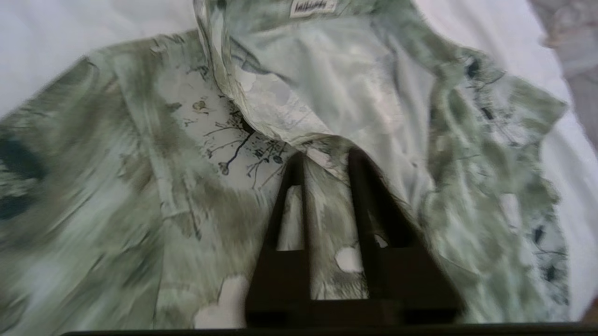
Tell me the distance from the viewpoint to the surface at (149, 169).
8.5 inches.

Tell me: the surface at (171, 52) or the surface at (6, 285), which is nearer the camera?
The surface at (6, 285).

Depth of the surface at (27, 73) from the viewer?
7.9 inches.

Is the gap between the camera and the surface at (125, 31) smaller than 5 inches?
No.

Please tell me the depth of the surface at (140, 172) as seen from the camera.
8.4 inches.

